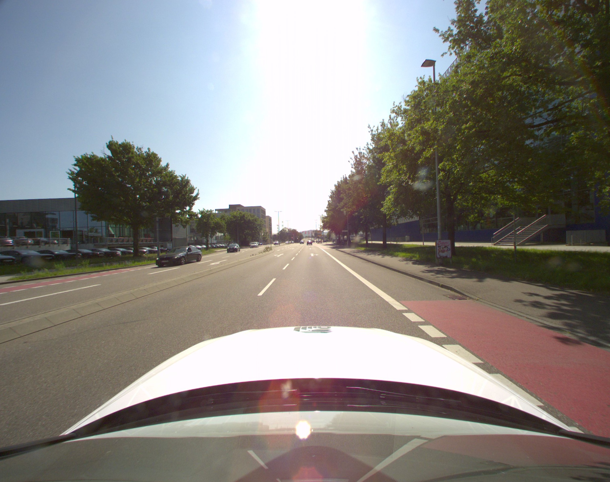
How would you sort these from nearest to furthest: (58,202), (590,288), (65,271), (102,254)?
(590,288) → (65,271) → (102,254) → (58,202)

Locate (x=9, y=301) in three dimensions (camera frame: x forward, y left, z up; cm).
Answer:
(694, 913, -186)

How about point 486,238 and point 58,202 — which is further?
point 58,202

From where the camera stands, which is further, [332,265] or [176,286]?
[332,265]

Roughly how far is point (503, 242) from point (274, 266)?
24732 mm

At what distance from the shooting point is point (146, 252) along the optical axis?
3510 centimetres

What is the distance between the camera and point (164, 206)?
1068 inches

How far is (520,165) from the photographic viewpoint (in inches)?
309

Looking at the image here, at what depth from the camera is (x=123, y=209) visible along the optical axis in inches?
921

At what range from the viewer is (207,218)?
49013 millimetres

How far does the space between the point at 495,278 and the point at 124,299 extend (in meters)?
11.0

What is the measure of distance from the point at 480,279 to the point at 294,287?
6.06 meters

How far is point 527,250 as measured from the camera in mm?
17099

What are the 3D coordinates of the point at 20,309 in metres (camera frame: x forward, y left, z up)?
(5.78, 7.32, -1.75)

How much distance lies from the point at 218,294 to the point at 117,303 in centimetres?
234

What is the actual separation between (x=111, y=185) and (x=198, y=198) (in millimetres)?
10084

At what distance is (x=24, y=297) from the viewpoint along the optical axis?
24.7 ft

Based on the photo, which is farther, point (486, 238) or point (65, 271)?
point (486, 238)

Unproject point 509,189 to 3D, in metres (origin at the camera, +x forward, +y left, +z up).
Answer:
(15.87, -13.91, 3.47)

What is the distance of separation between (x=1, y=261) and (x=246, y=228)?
163ft

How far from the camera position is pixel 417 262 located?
13.1 m

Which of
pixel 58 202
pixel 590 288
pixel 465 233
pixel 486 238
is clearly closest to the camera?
pixel 590 288

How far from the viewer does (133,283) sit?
9155 millimetres
